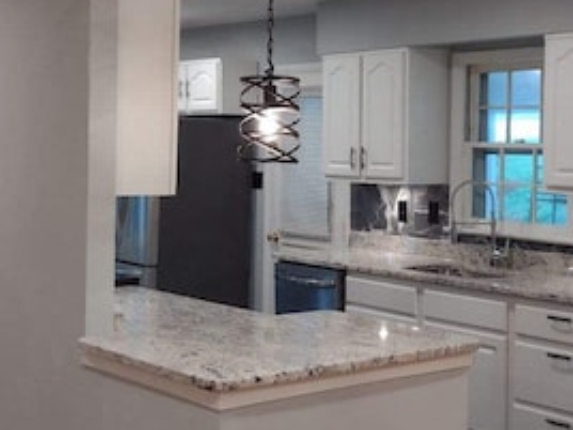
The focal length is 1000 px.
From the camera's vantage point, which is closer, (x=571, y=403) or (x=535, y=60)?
(x=571, y=403)

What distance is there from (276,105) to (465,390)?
3.48ft

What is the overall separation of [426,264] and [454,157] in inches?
24.0

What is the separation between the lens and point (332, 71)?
5675 mm

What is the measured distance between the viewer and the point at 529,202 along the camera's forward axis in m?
5.07

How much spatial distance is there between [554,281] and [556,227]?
0.47 m

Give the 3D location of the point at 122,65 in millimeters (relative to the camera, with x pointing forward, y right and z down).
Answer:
(3311, -527, -488)

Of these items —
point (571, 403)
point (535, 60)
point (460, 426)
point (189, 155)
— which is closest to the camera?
point (460, 426)

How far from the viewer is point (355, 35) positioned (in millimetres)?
5526

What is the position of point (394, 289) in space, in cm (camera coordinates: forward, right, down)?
(494, 54, 37)

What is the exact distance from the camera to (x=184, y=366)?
2747 mm

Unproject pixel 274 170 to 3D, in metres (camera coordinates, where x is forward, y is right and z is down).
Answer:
(6.49, -0.07, -0.29)

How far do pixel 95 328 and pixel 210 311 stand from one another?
53 cm

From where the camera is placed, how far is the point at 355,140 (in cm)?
552

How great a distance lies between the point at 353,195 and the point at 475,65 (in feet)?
3.79

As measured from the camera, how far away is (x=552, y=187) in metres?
4.46

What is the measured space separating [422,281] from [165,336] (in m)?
1.87

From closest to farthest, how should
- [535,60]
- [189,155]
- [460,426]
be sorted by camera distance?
[460,426]
[535,60]
[189,155]

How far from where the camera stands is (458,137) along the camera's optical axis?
5.39 metres

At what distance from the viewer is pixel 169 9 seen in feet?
11.0

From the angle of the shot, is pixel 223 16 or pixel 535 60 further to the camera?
pixel 223 16

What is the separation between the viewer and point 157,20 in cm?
332

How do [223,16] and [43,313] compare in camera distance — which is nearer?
[43,313]
